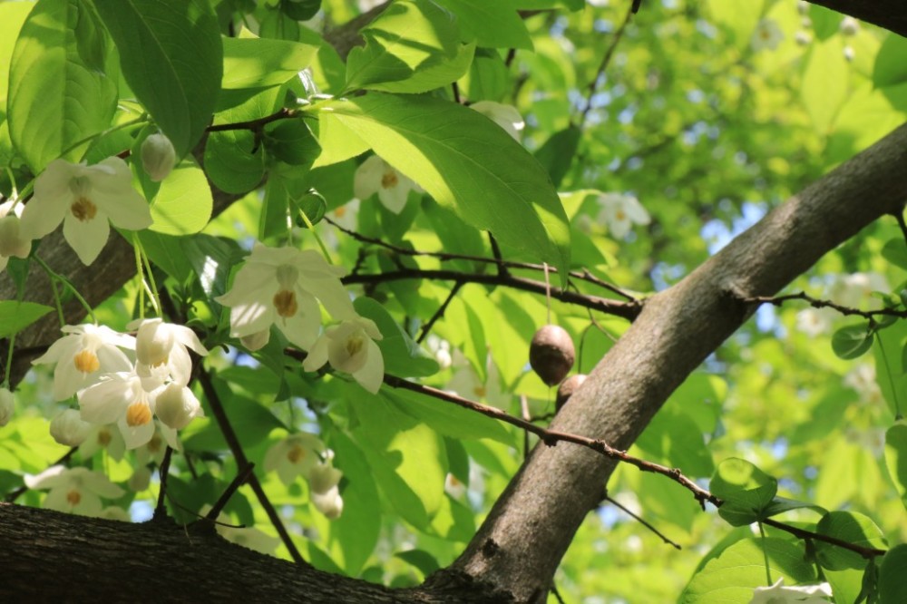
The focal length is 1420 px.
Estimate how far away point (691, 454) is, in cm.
41.3
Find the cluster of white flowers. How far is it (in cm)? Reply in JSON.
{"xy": [123, 380], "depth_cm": 28.6}
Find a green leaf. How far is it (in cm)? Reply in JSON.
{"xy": [463, 169], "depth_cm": 28.4}
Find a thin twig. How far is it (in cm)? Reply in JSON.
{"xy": [642, 521], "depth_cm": 33.4}
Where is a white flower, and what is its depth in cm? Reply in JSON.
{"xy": [285, 295], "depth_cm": 27.8}
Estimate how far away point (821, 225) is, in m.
0.40
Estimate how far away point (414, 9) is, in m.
0.27
